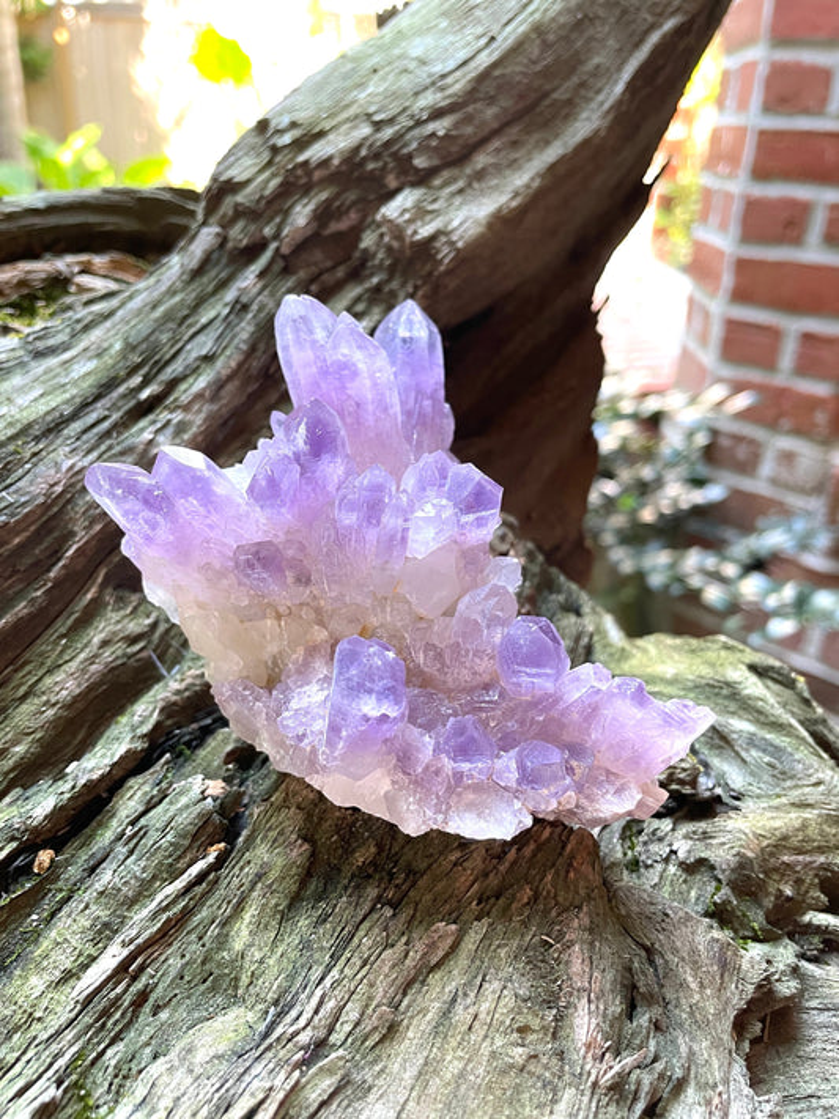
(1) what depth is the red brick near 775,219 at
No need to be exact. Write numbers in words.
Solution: One hundred eighty-three centimetres.
